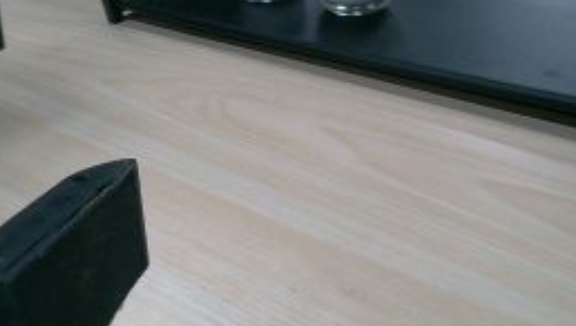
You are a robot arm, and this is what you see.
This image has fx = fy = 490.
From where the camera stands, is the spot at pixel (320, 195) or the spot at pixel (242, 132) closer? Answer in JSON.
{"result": "spot at pixel (320, 195)"}

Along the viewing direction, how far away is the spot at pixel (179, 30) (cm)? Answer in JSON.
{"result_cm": 38}

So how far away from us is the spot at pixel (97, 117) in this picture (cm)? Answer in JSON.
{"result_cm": 29}

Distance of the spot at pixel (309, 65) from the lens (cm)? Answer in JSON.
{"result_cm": 32}

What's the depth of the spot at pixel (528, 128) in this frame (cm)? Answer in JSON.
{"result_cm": 25}

